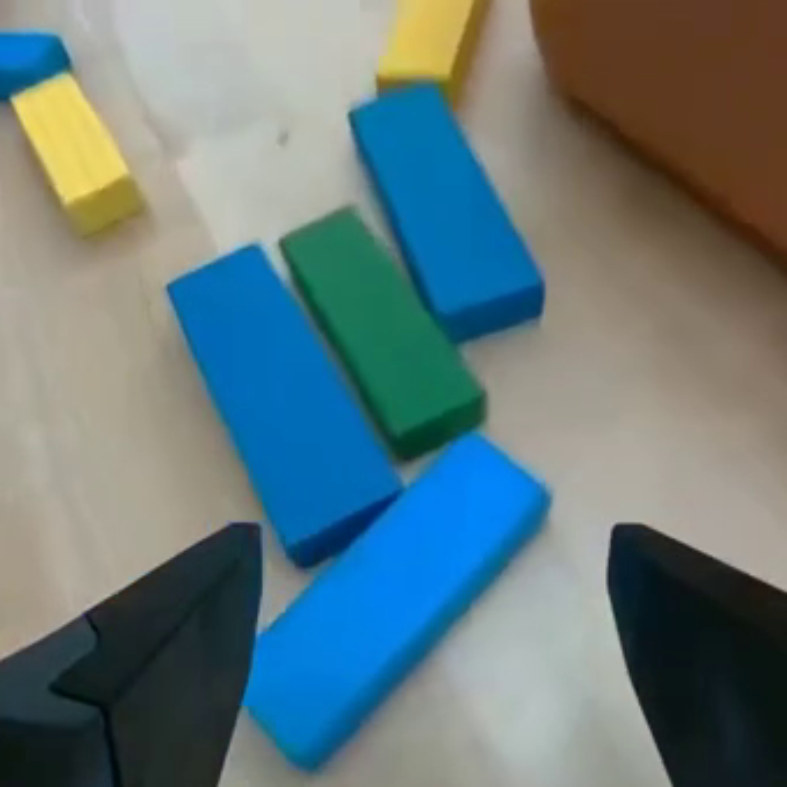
Prompt: Seen in this image, does the long blue block at (x=470, y=263) lie right or left of the gripper?
A. right
B. left
Response: A

Prompt: What should the robot do to move the green block at (x=419, y=386) to where the long blue block at (x=470, y=263) is? Give the distances along the camera's left/right, up/down and forward/back.
A. 15 mm to the right, 33 mm down and 17 mm forward
B. 15 mm to the right, 33 mm up and 17 mm forward
Response: B

